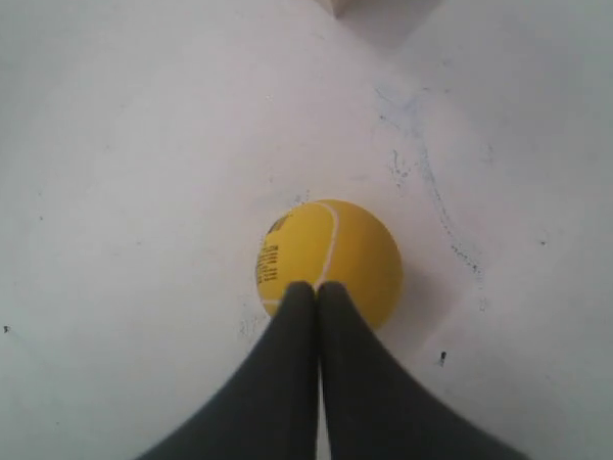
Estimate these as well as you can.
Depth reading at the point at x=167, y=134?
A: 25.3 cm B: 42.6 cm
A
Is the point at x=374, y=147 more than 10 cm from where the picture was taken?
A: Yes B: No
A
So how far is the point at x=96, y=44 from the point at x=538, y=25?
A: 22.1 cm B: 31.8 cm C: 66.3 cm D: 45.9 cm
A
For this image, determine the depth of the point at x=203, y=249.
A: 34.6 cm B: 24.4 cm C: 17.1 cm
B
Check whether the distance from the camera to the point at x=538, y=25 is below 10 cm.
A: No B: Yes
A
